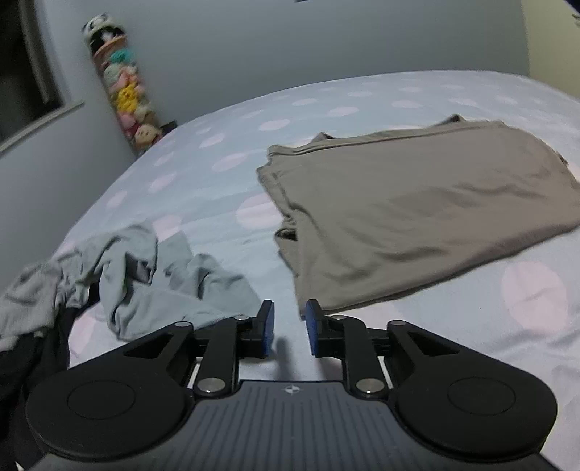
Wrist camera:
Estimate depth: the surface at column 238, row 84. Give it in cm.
149.0 centimetres.

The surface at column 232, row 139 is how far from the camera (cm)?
53.3 centimetres.

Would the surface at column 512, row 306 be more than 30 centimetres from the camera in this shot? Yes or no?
No.

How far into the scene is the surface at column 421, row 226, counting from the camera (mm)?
213 millimetres.

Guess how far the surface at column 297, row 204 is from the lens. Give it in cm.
25.3 centimetres.

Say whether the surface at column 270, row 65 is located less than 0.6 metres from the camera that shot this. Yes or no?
No.

